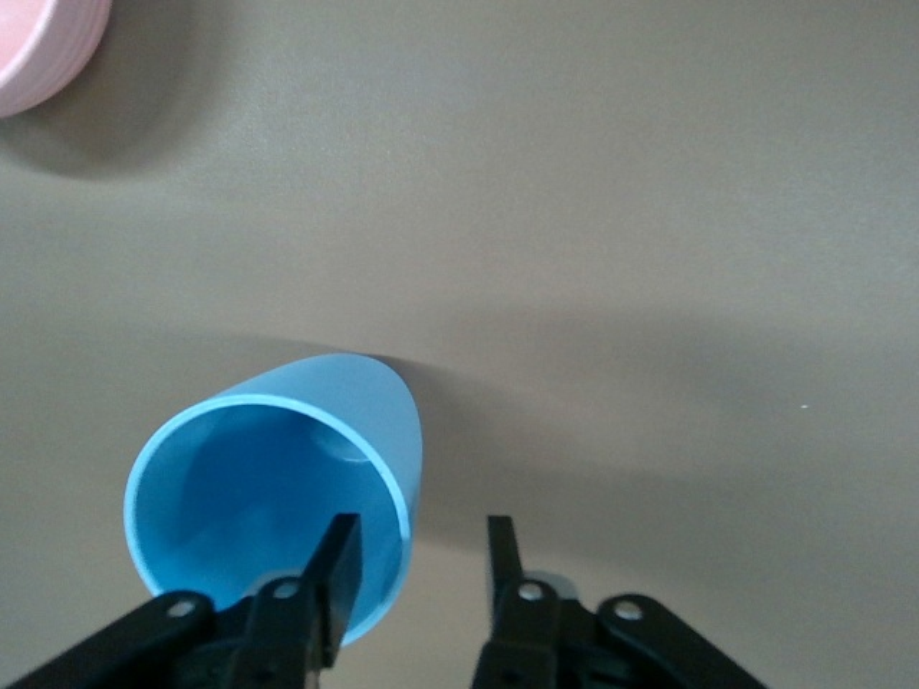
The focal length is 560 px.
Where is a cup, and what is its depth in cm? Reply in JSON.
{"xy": [237, 487], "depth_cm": 19.9}
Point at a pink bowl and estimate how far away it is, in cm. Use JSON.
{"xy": [49, 36], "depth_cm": 17.4}
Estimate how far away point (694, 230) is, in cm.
23.1
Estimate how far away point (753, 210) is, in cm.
22.9
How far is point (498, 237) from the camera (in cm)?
23.5
